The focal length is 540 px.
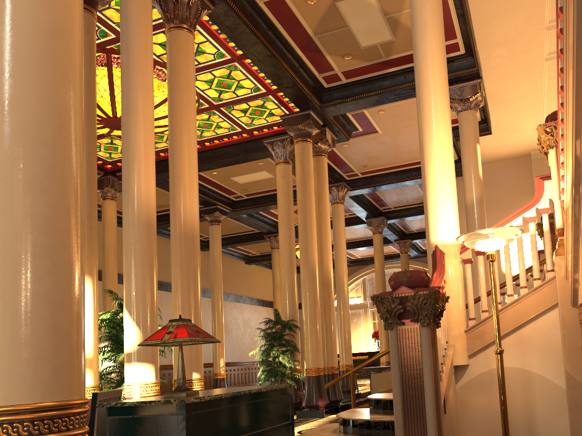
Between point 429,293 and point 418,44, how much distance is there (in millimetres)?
3469

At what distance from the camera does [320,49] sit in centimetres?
954

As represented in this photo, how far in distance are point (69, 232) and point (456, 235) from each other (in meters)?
4.28

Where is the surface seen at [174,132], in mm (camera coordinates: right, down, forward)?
(-1439, -1029, 7139)

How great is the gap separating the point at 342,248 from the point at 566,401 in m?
10.1

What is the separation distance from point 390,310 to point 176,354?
364 cm

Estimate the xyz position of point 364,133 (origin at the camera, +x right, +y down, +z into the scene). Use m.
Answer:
(1.68, -1.92, 12.82)

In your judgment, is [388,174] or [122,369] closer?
[122,369]

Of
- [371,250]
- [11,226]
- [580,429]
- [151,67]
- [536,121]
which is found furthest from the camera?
[371,250]

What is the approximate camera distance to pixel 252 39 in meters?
8.74

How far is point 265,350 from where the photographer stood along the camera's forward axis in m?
10.2

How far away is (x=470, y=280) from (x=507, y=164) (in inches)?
423

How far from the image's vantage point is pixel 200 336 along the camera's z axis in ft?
9.54

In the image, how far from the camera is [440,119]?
18.8ft

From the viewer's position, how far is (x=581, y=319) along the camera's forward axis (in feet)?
14.3

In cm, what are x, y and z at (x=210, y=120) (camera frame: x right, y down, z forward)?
(-168, -198, 1191)

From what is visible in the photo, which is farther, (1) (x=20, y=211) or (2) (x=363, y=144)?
(2) (x=363, y=144)

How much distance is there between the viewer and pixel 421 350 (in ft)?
11.5

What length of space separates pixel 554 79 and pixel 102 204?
10.6m

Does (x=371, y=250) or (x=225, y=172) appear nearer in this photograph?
(x=225, y=172)

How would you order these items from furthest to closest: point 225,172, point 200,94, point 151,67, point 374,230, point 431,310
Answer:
point 374,230 → point 225,172 → point 200,94 → point 151,67 → point 431,310

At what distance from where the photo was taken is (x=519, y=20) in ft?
29.8

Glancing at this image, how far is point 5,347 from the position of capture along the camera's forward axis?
167 centimetres
